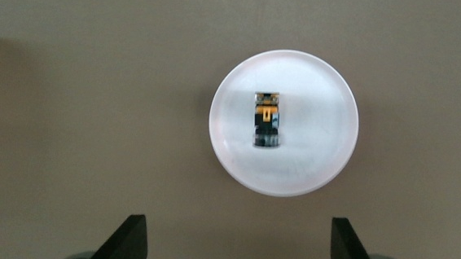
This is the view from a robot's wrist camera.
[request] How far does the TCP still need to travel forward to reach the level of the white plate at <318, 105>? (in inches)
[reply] 9.4 inches or so.
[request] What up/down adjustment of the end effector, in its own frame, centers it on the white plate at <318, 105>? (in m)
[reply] The gripper should go 0.039 meters up.
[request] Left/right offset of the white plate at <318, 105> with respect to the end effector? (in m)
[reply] My estimate is 0.083 meters to the right.
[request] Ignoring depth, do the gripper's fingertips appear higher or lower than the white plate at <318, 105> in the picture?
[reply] The gripper's fingertips are lower in the picture.
